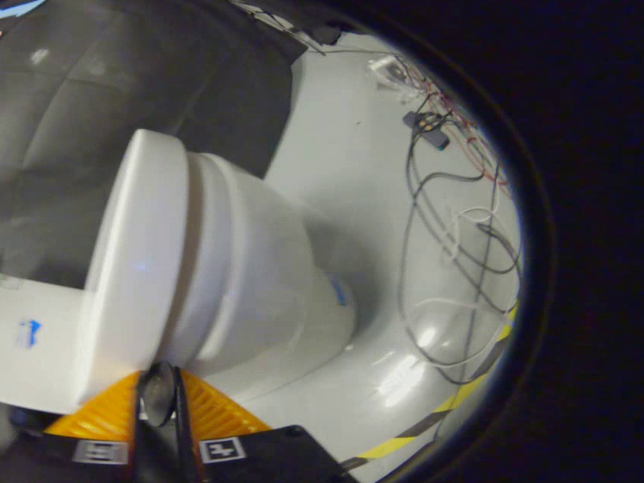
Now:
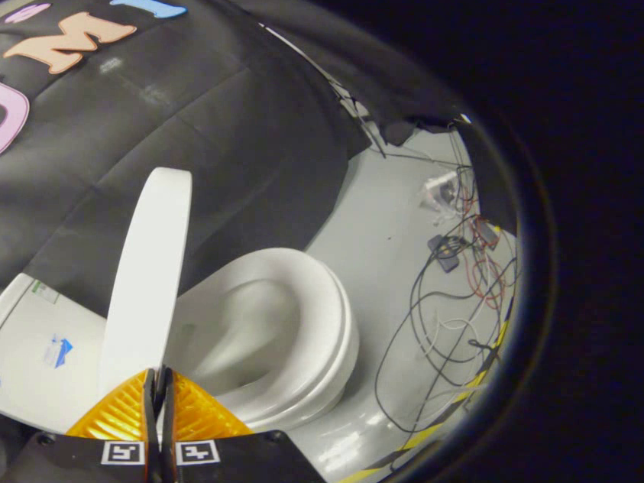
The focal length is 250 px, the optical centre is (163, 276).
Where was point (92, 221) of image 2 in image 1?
[35, 201]
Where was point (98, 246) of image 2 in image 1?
[51, 222]
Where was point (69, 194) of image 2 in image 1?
[4, 187]
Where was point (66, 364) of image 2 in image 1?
[39, 343]
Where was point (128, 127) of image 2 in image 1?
[26, 108]
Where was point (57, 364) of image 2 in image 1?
[29, 345]
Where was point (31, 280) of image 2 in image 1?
out of view
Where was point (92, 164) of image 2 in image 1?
[11, 153]
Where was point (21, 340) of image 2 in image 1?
out of view
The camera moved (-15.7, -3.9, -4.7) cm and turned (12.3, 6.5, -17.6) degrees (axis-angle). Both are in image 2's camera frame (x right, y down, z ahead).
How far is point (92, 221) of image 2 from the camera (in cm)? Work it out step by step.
Same point in image 1: (35, 201)
Lens distortion: too large to triangulate
Depth ≈ 64.7 cm
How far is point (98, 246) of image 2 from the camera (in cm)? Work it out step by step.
Same point in image 1: (51, 222)
Lens distortion: too large to triangulate
Depth ≈ 68.2 cm
